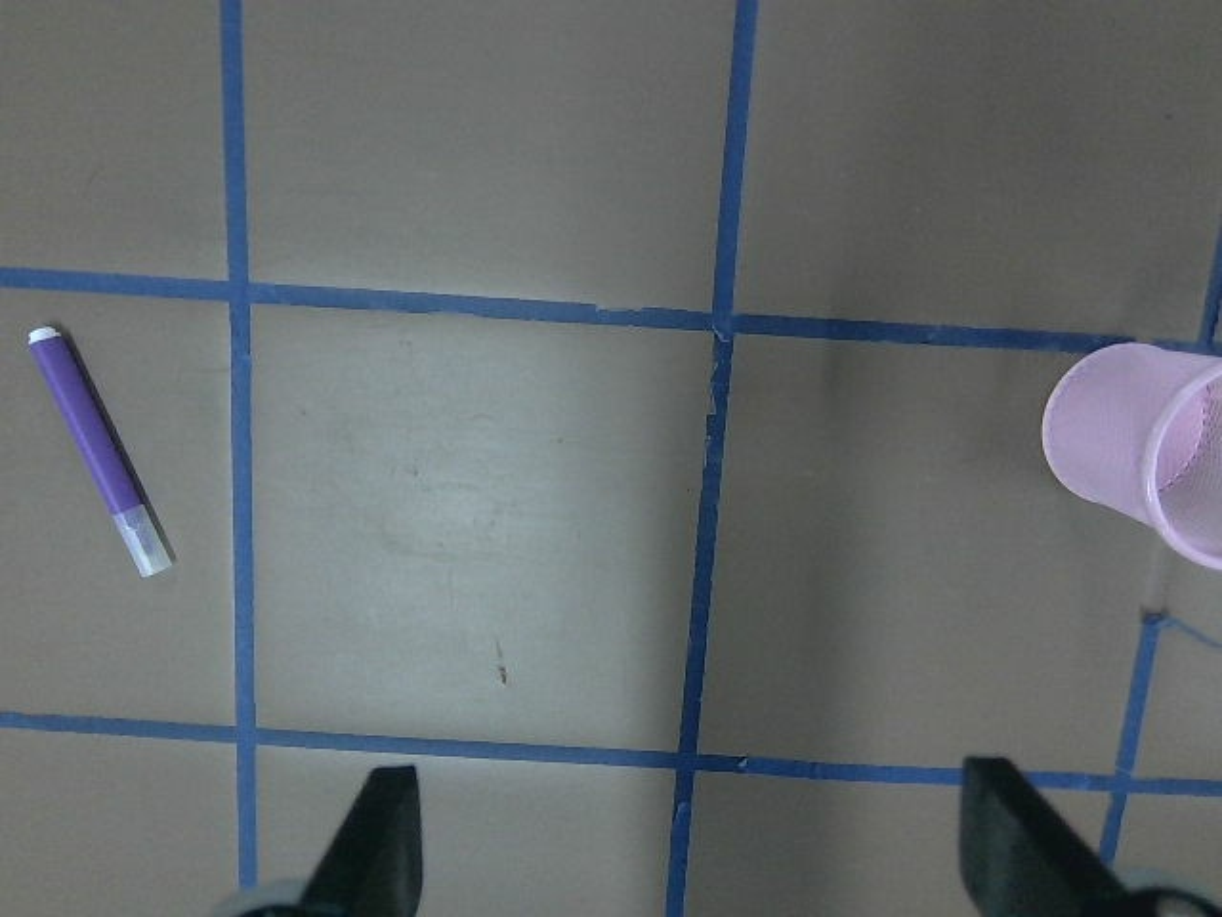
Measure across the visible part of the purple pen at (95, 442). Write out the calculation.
Real span ~ 13.4 cm
Edge pixels: (40, 329), (159, 573)
Span in pixels = sqrt((159 - 40)**2 + (573 - 329)**2) = 271 px
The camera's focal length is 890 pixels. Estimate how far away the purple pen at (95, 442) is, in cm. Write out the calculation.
Depth = focal length * real span / span in pixels = 890 * 13.4 / 271 = 44.0 cm
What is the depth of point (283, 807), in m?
0.49
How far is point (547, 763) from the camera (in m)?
0.49
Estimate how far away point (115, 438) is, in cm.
45.3
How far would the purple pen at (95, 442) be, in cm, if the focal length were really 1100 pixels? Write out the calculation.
Depth = focal length * real span / span in pixels = 1100 * 13.4 / 271 = 54.4 cm
